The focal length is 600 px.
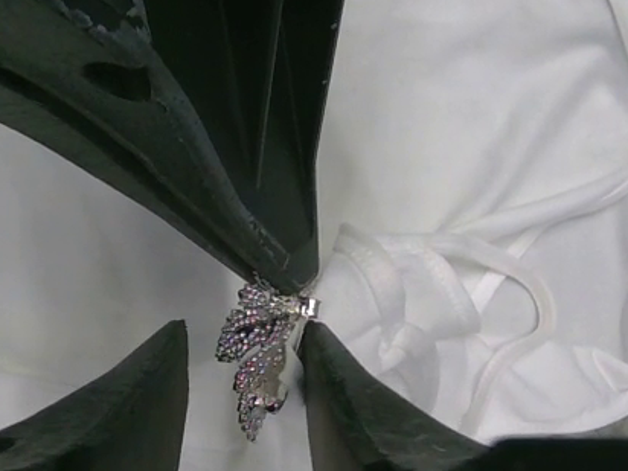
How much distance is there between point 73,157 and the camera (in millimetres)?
99

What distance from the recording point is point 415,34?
240mm

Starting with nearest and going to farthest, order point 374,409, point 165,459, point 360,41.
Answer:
point 374,409
point 165,459
point 360,41

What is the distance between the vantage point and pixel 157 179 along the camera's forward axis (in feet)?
0.33

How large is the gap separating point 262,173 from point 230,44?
0.03m

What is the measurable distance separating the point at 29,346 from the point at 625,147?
0.818 ft

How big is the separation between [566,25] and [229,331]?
0.20m

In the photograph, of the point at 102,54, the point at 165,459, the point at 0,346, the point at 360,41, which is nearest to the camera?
the point at 102,54

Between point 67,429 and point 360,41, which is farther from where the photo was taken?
point 360,41

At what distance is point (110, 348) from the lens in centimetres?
21.4

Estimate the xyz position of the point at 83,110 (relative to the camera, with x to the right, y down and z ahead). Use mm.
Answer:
(-33, -18, 84)

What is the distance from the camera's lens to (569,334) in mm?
259

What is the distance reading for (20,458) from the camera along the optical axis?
0.211 feet

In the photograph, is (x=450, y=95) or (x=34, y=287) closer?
(x=34, y=287)

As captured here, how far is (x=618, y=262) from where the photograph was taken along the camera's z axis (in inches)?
10.45

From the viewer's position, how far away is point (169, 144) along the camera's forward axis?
0.09m

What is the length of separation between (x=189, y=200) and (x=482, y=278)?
17.2 cm

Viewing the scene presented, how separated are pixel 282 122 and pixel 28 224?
0.417 ft

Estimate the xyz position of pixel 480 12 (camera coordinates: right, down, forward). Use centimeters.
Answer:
(6.5, -8.7, 24.4)

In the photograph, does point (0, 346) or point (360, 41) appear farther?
point (360, 41)

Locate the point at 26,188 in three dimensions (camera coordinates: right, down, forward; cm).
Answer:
(-10.2, -1.7, 20.6)

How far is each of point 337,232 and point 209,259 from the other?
0.05 m

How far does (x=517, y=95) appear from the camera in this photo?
24.9cm
